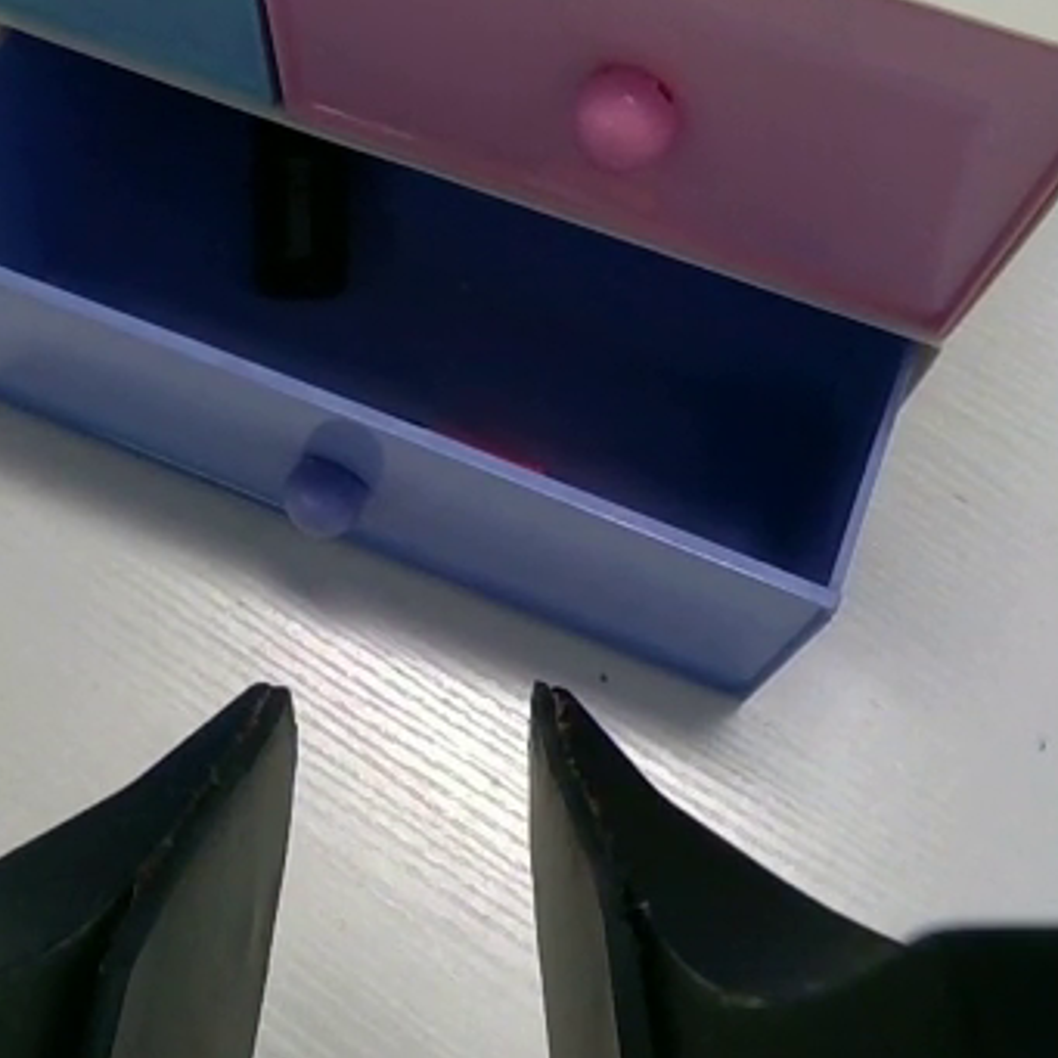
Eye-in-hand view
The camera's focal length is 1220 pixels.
Looking at the blue-purple drawer at 594,429 and the pink knob at 628,113, the camera sits closer to the pink knob.
For the pink knob at 628,113, the width is 1.8 cm.
